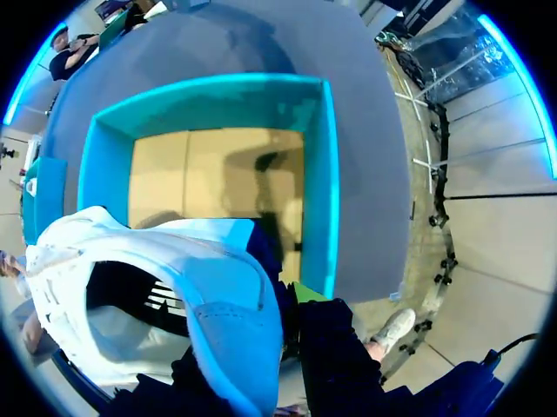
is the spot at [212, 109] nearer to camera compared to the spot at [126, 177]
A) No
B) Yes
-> B)
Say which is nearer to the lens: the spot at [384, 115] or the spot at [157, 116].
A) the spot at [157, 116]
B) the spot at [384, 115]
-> A)
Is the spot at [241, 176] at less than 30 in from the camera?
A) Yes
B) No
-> A)
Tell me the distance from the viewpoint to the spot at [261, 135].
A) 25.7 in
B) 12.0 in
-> B)
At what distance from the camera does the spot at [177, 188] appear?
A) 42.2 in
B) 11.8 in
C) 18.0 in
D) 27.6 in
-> B)
